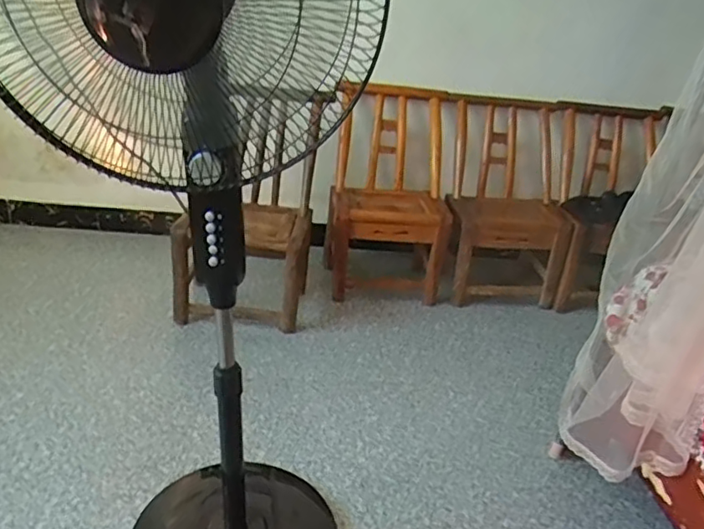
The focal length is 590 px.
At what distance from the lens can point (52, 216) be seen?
2.013m

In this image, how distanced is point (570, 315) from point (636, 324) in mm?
765

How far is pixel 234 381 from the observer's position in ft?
2.963

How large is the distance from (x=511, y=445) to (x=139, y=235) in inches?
56.13

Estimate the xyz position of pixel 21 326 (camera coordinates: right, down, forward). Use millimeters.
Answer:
(-883, 164, 1566)

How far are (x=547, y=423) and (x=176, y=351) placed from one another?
0.958 meters

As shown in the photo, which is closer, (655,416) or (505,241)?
(655,416)

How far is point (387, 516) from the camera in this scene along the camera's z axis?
1133 millimetres

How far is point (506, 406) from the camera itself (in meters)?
1.474

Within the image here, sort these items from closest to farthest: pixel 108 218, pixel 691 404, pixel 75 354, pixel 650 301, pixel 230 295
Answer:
pixel 230 295, pixel 691 404, pixel 650 301, pixel 75 354, pixel 108 218

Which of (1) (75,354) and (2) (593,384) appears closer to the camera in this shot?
(2) (593,384)

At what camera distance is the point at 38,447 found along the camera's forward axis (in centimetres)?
120.6

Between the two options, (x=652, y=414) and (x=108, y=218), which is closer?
(x=652, y=414)

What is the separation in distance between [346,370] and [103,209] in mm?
1084

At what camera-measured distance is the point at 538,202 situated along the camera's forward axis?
1883 millimetres

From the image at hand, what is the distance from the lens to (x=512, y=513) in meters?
1.178

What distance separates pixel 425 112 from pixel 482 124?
18.5 centimetres

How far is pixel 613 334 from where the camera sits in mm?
1156

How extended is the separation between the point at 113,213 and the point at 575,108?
1.588m

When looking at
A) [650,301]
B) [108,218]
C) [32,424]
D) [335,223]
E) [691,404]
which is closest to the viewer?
[691,404]

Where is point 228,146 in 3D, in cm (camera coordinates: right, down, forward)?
(-15.3, -14.6, 72.8)

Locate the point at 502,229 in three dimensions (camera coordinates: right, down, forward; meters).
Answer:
(0.469, -0.108, 1.822)

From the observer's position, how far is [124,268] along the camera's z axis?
1.909 metres
